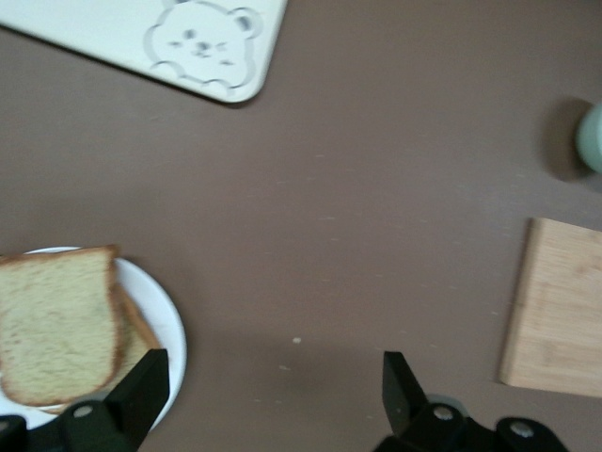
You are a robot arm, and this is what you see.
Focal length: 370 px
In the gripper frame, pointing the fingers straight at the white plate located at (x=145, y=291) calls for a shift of 15.3 cm left and 3.3 cm down.
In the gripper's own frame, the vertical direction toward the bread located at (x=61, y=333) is down.
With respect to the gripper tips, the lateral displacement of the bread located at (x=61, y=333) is 21.7 cm left.
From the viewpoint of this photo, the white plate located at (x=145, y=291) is 38.2 cm away.
